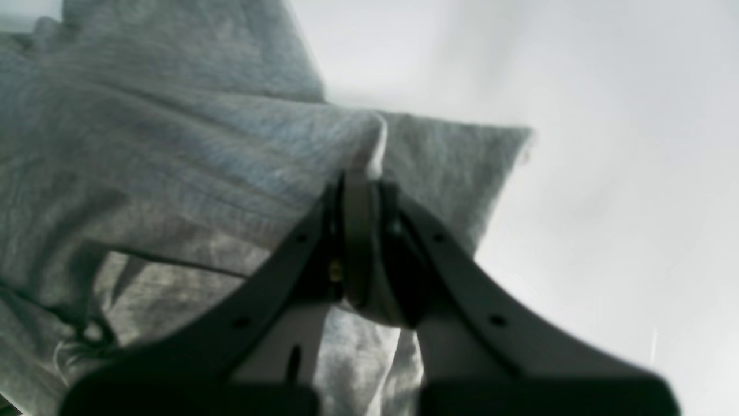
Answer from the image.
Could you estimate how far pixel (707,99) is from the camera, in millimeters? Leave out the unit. 212
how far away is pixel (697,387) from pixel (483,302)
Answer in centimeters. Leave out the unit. 27.5
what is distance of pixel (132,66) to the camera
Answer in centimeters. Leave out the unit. 18.3
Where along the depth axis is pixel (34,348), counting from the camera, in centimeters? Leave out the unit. 18.4
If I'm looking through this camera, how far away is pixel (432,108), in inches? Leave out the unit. 8.1
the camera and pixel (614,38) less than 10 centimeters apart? No.
